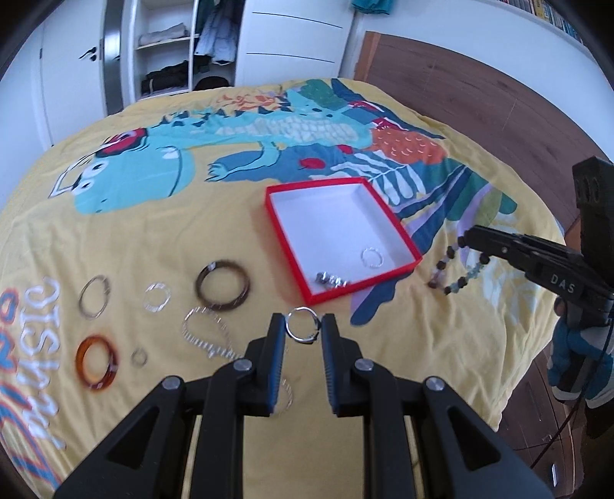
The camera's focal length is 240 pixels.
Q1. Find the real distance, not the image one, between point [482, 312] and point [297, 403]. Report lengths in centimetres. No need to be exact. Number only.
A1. 36

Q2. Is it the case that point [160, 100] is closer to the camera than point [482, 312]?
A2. No

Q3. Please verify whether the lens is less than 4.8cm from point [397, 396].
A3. No

